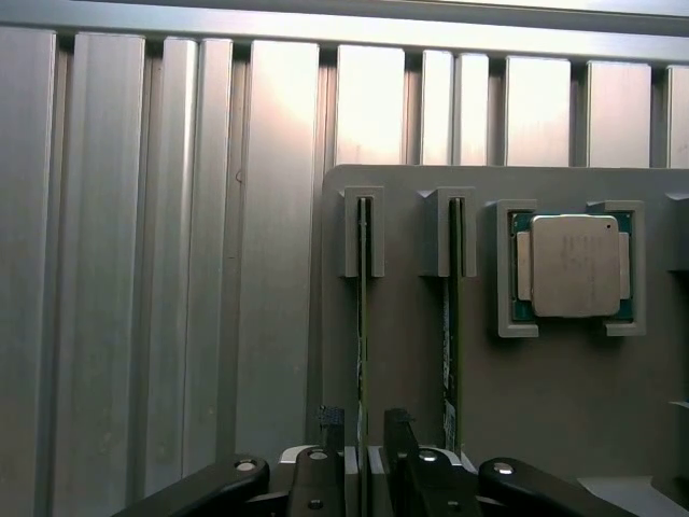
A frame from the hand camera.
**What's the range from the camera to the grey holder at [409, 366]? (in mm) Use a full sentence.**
The distance from the camera to the grey holder at [409, 366] is 186 mm.

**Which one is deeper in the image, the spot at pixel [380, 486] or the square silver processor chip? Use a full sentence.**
When the square silver processor chip and the spot at pixel [380, 486] are compared by camera distance, the farther is the square silver processor chip.

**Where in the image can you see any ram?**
[363, 312]

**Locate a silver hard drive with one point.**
I can't spot any silver hard drive.

